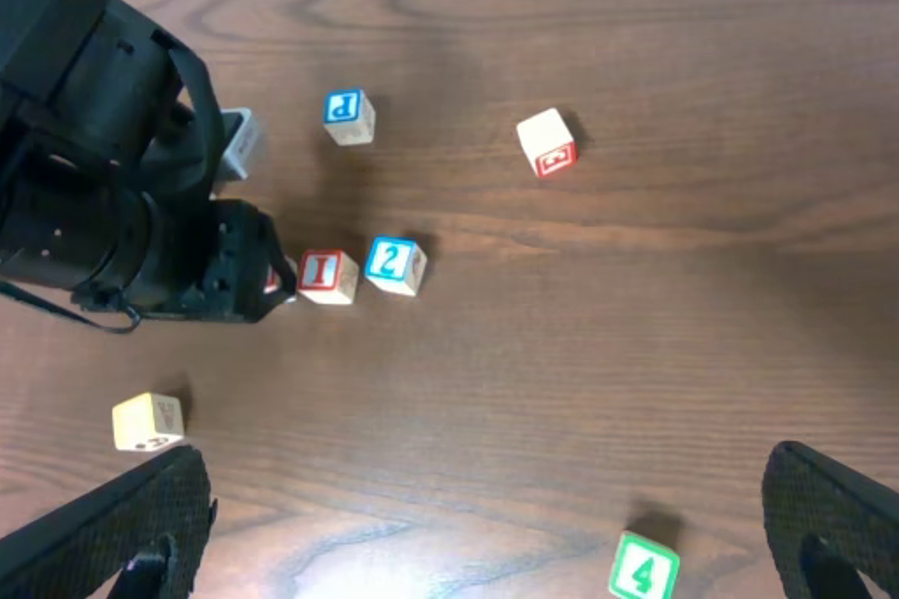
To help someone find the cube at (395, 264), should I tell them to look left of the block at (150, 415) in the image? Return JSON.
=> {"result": "no"}
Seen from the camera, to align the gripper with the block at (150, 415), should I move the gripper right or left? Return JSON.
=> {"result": "left"}
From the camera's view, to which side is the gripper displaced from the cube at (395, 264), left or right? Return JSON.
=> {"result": "right"}
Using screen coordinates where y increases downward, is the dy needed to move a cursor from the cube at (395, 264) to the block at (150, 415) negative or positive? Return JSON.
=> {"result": "positive"}
